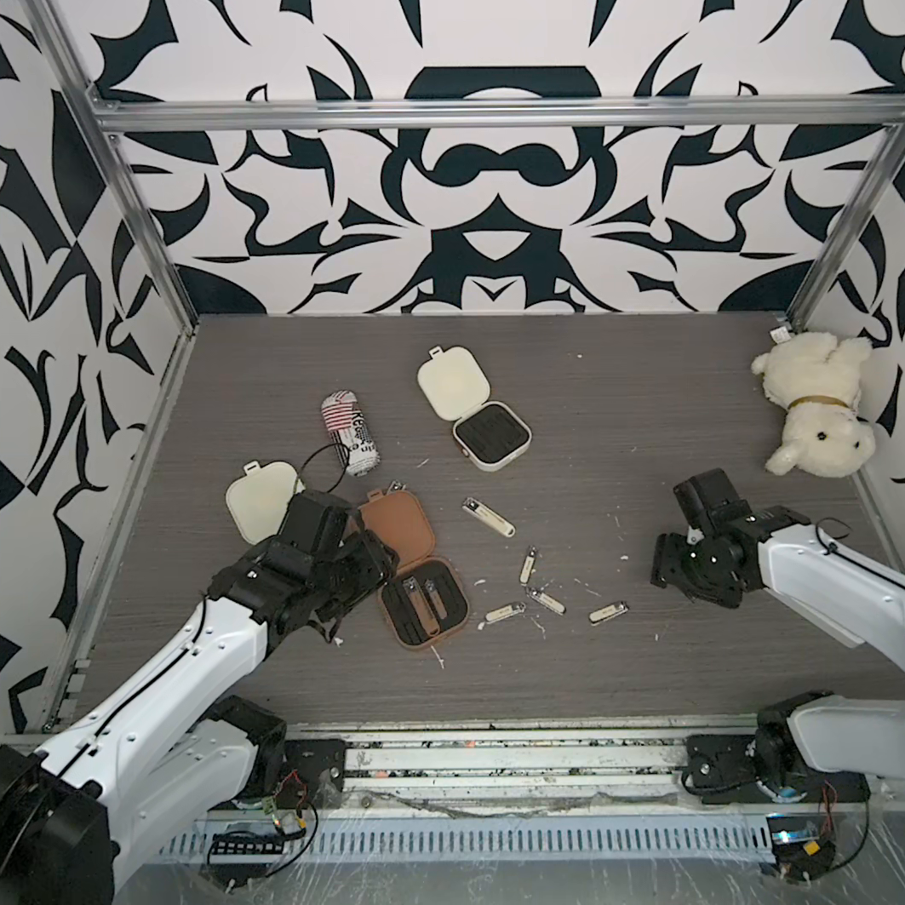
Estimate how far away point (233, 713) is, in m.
0.670
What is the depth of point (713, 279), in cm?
121.4
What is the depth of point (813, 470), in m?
0.995
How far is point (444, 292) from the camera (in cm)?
123.1
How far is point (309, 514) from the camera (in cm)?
65.0
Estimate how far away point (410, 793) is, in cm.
74.5
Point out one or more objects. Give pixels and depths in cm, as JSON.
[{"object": "brown nail kit case", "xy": [424, 605], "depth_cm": 86.7}, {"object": "brown nail clipper", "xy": [410, 585], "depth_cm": 88.2}, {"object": "white teddy bear plush", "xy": [813, 377], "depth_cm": 103.0}, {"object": "crushed flag print can", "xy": [340, 413], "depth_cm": 105.0}, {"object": "right circuit board", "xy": [801, 855], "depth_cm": 72.1}, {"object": "small cream clipper", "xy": [607, 612], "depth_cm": 87.1}]
